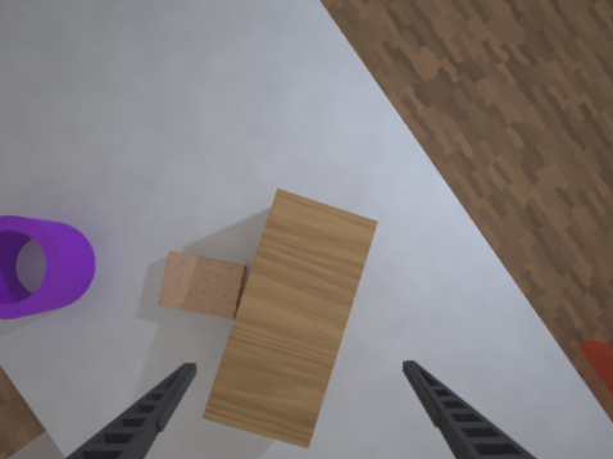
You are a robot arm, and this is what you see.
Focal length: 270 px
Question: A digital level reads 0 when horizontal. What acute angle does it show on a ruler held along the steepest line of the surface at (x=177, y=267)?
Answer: ~0 deg.

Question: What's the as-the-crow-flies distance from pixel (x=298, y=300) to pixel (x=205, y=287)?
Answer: ~12 cm.

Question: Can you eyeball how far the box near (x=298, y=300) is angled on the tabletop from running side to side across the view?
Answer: ~72 deg.

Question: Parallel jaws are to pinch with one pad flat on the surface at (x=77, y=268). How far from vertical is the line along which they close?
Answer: ~90 deg.

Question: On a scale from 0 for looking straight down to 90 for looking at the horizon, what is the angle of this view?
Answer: ~6 deg.

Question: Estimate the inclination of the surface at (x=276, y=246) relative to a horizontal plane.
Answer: ~0 deg.

